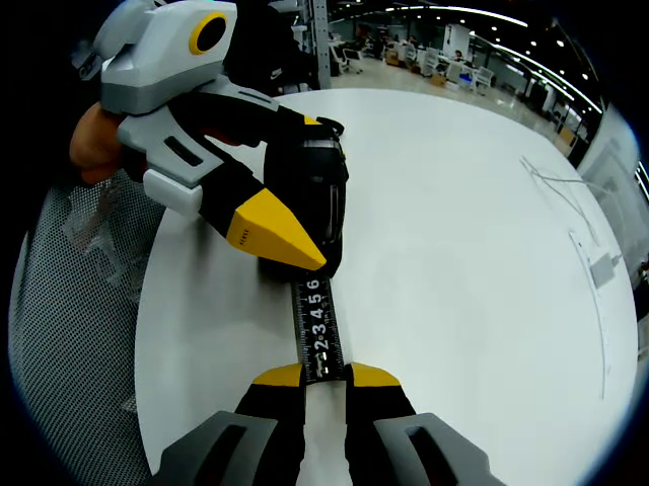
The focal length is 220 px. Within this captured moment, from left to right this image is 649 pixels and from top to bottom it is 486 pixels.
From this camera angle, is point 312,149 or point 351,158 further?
point 351,158

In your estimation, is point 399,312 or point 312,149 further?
point 399,312

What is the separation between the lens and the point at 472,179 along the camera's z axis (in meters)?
0.20

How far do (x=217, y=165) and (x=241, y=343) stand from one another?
0.374 ft

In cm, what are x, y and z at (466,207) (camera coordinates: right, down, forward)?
(14.0, -5.2, 17.8)

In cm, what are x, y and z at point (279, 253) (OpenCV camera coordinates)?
(-2.4, -0.2, 10.7)

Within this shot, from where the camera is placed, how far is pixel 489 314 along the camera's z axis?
127mm

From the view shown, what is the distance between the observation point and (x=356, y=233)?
17.1 centimetres

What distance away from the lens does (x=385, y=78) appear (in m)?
2.26

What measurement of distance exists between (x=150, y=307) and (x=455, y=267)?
0.27m

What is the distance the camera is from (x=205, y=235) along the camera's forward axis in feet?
0.60

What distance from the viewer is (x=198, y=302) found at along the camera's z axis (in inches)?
5.85

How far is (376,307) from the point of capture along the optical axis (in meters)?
0.14

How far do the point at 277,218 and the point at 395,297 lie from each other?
3.76 inches

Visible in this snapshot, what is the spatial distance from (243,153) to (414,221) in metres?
0.24

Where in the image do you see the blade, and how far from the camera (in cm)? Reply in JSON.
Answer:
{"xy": [316, 322], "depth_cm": 11.6}

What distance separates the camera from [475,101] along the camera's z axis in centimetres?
202.9

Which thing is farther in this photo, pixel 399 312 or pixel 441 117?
pixel 441 117
